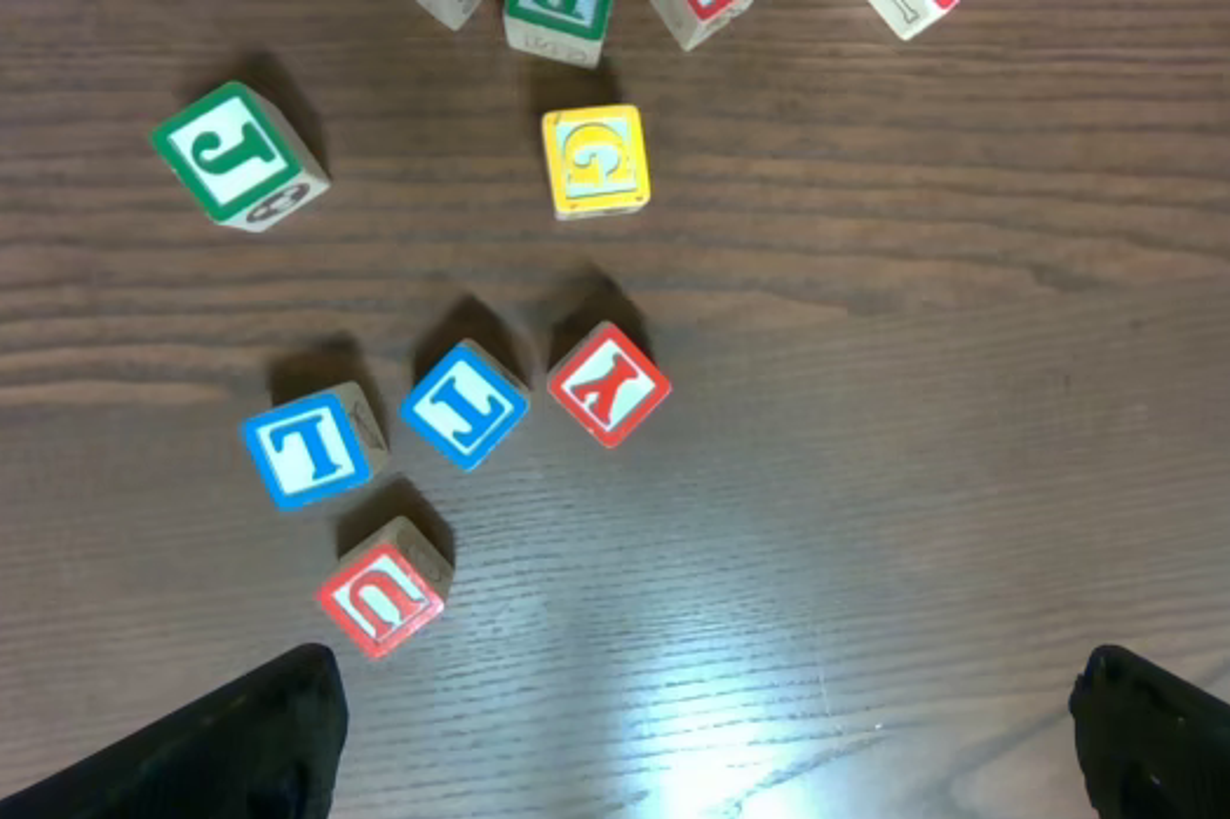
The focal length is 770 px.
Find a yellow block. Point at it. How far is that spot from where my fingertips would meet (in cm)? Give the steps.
Where the fingertips would meet: at (695, 692), depth ~ 9.5 cm
Yellow block: at (595, 139), depth ~ 23.5 cm
Ahead = object depth - fingertip depth = 23.5 - 9.5 = 14.0 cm
Right of the fingertips ~ -3.2 cm
Down from the fingertips ~ -12.1 cm
Straight-line distance = sqrt(ahead**2 + right**2 + down**2) = sqrt(14.0**2 + (-3.2)**2 + (-12.1)**2) = 18.8 cm
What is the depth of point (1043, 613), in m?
0.334
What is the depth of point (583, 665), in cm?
29.7
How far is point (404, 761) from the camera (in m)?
0.290
